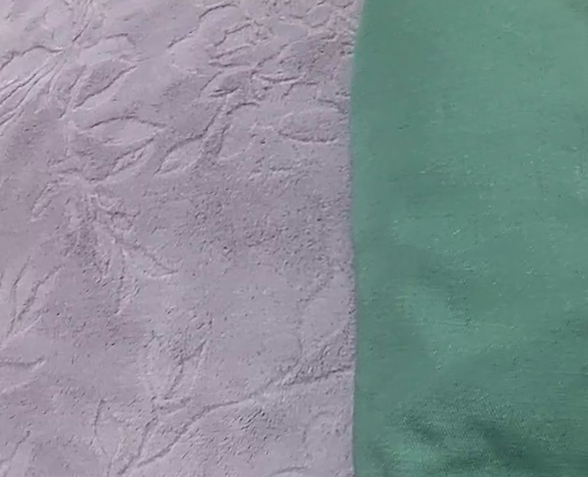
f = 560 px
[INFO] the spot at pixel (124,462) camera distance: 7.3in
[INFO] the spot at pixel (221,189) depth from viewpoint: 8.6in
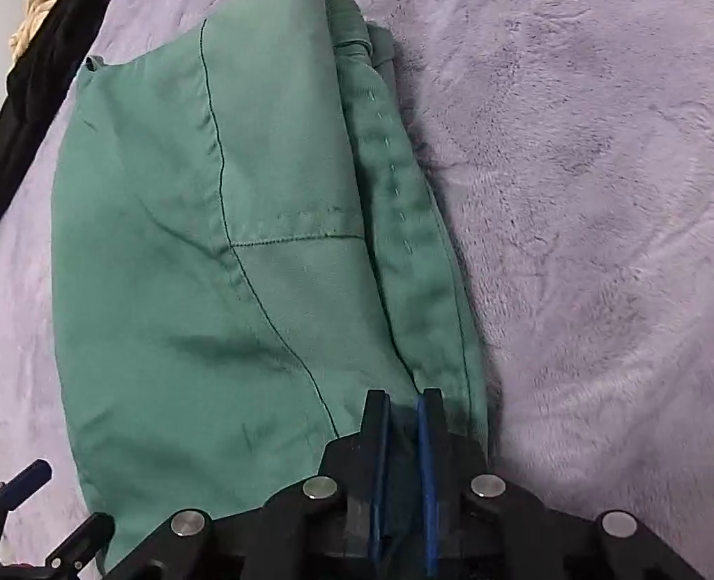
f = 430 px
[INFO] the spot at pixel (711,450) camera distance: 3.2in
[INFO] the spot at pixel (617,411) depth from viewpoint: 4.0in
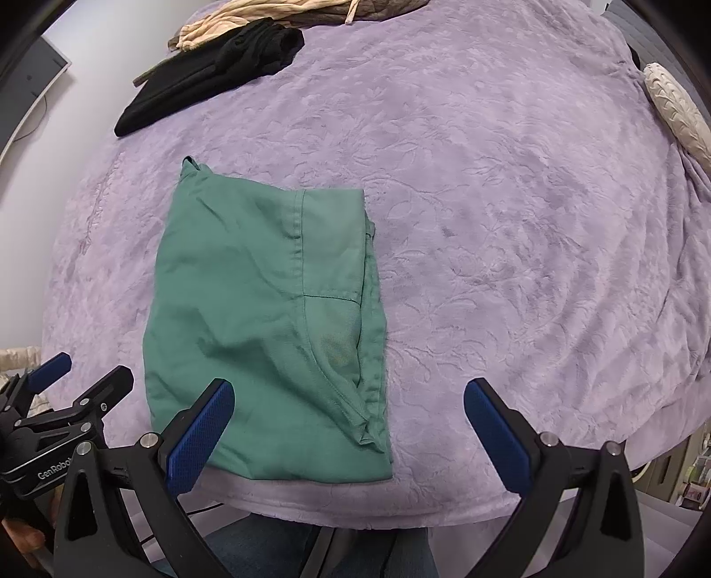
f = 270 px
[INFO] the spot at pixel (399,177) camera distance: 11.2in
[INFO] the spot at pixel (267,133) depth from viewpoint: 12.5in
